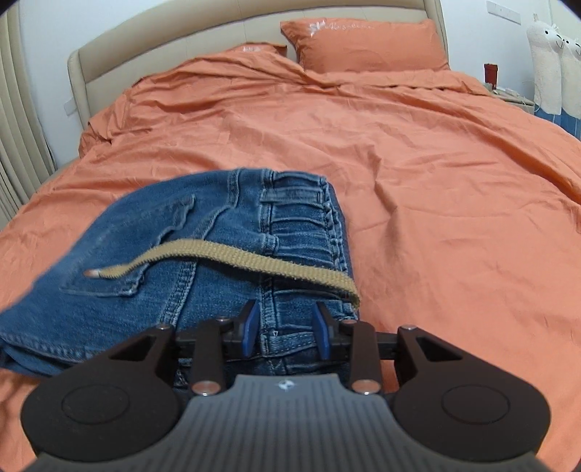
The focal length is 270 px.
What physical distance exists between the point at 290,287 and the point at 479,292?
0.146 m

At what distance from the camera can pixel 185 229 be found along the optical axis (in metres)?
0.222

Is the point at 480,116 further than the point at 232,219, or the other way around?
the point at 480,116

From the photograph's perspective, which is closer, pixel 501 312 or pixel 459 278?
pixel 501 312

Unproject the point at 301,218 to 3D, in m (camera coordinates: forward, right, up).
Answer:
(0.210, 0.012, 0.022)

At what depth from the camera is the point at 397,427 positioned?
0.136 feet

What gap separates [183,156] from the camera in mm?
458

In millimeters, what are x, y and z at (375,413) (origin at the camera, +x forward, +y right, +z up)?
(47, 19, -35)

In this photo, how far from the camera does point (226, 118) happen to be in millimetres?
604

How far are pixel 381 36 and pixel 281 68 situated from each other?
455 millimetres

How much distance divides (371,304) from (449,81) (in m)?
0.921

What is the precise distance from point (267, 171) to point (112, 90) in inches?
54.11

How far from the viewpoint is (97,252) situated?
21.3 cm

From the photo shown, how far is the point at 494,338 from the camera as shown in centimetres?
13.8

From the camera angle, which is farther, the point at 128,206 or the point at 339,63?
the point at 339,63

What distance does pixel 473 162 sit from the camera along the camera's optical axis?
29.4cm

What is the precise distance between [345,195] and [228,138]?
0.321 meters

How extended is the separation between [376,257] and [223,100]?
2.526 feet

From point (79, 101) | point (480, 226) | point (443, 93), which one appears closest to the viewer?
point (480, 226)

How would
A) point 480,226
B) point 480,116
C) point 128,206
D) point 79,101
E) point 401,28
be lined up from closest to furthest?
point 480,226 → point 128,206 → point 480,116 → point 401,28 → point 79,101

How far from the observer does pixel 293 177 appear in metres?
0.241

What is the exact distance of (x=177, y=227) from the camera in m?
0.227

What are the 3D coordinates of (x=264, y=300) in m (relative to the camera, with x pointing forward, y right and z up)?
(0.142, -0.012, -0.029)
